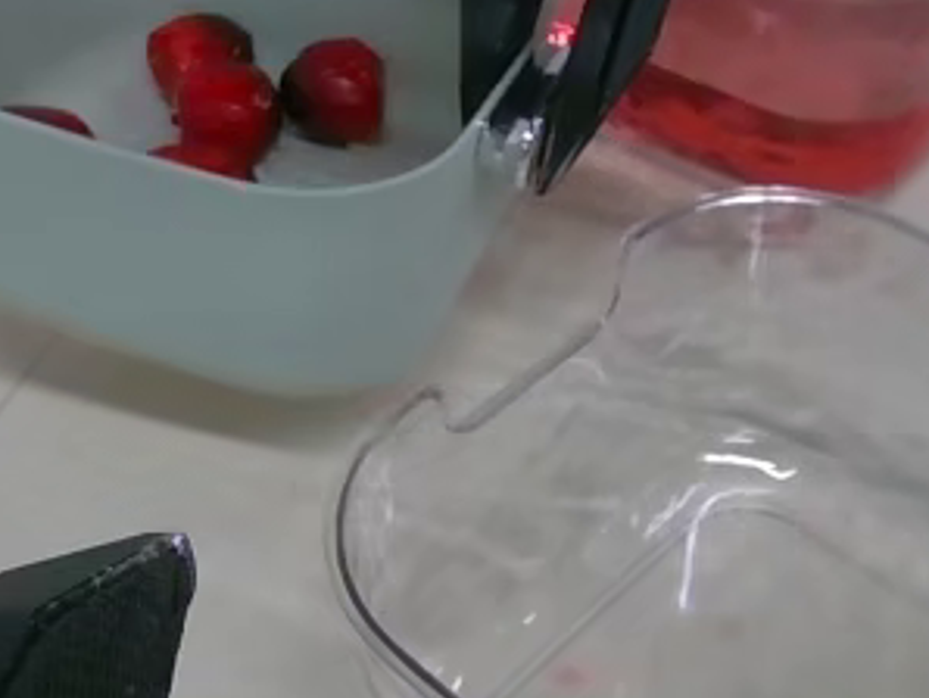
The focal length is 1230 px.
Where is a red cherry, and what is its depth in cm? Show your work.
Location: (332, 85)
Endpoints: (333, 38), (333, 144)
Size in pixels = 144 - 38 = 106 px
Actual size ≈ 3.0 cm
Distance = focal length × actual size / size in pixels = 1230 × 3.0 / 106 = 34.8 cm
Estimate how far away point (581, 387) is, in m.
0.311
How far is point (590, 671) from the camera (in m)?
0.273
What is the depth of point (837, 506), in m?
0.302
